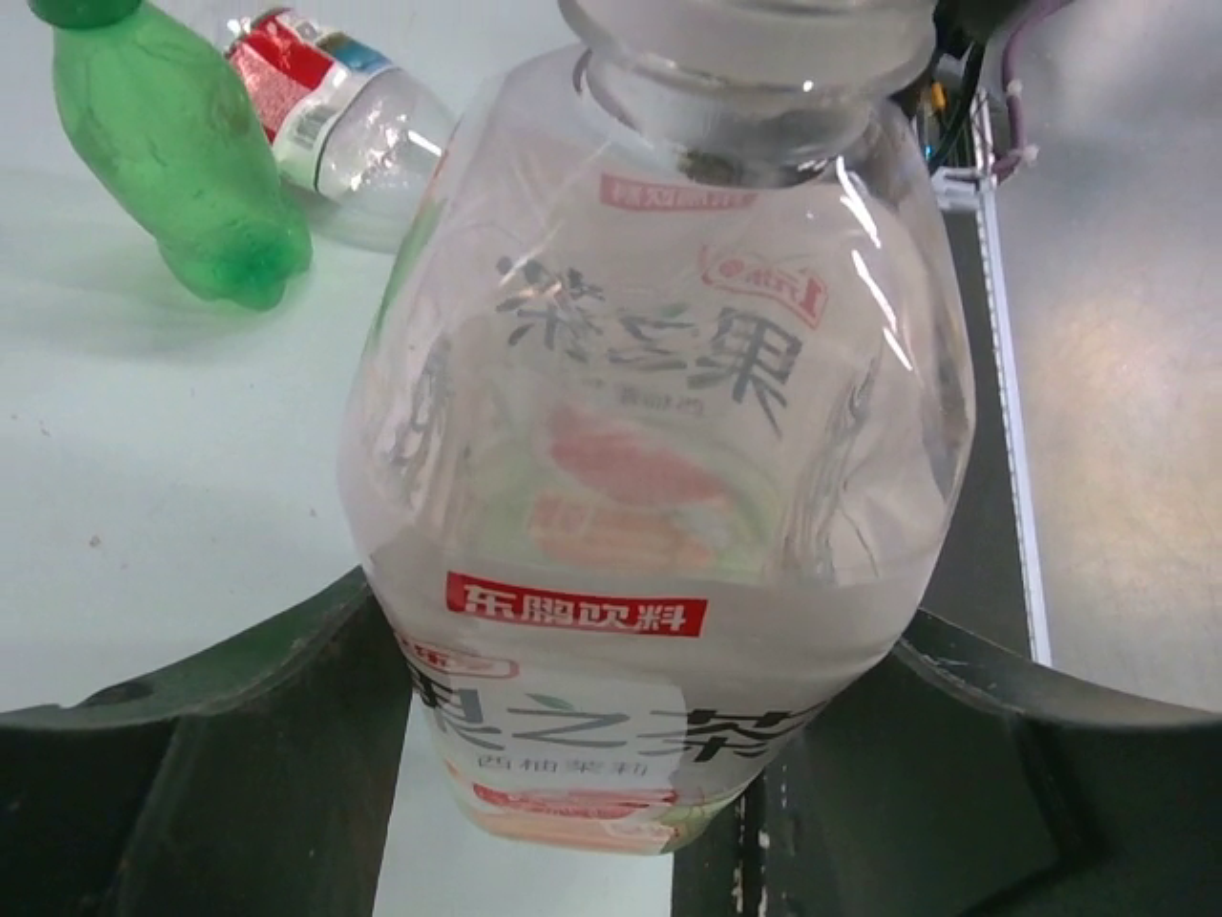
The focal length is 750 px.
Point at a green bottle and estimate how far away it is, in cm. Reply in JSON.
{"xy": [159, 115], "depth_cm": 24.6}
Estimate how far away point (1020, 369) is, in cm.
37.5
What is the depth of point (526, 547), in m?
0.08
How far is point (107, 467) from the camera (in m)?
0.32
